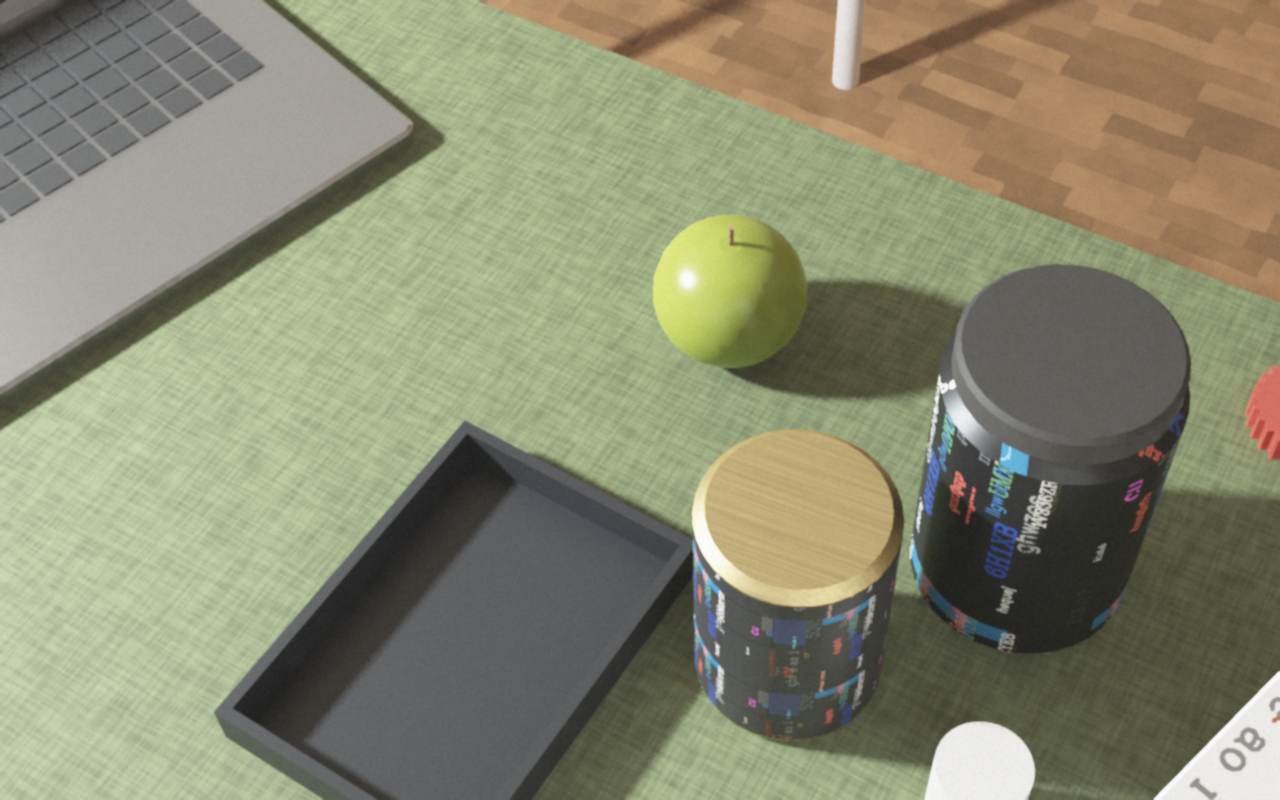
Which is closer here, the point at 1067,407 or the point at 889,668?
the point at 1067,407

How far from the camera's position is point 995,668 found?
2.295 ft

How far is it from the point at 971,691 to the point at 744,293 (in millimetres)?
189

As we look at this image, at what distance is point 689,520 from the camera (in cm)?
74.6

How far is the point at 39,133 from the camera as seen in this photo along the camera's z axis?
88.1cm

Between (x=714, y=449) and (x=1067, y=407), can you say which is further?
(x=714, y=449)

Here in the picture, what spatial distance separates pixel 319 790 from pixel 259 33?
0.430 meters

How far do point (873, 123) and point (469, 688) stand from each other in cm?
124.7

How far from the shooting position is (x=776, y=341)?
76.4 centimetres

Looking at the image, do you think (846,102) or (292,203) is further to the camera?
(846,102)

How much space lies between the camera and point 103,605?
0.730m

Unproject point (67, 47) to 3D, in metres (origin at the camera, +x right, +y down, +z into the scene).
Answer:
(-0.298, -0.183, 0.919)

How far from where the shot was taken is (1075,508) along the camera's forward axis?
61.3 cm

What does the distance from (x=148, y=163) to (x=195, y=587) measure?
0.242m

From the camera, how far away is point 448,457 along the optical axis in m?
0.745

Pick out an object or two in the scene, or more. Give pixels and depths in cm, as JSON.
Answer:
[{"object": "tray", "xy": [461, 634], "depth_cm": 71.3}]

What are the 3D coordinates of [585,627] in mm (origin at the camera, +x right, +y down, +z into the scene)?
(-22, 92, 713)

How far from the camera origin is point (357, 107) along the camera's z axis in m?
0.886
